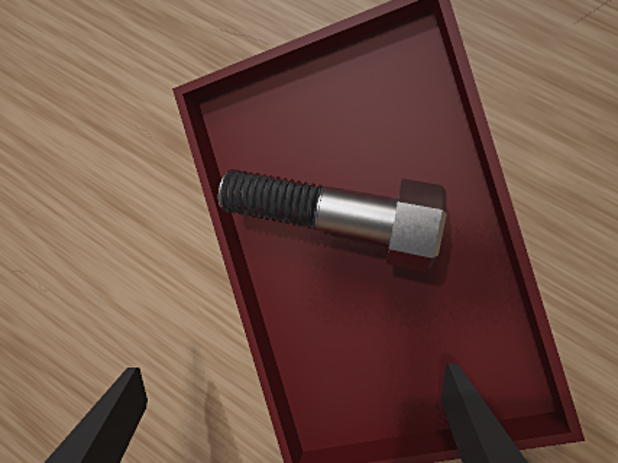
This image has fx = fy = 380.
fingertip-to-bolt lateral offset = 18 mm to the right
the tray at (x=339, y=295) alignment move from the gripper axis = 16 mm to the right, then 15 mm up
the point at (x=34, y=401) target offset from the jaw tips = 126 mm to the left, then 52 mm down, then 37 mm forward
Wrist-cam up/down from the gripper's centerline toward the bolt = up
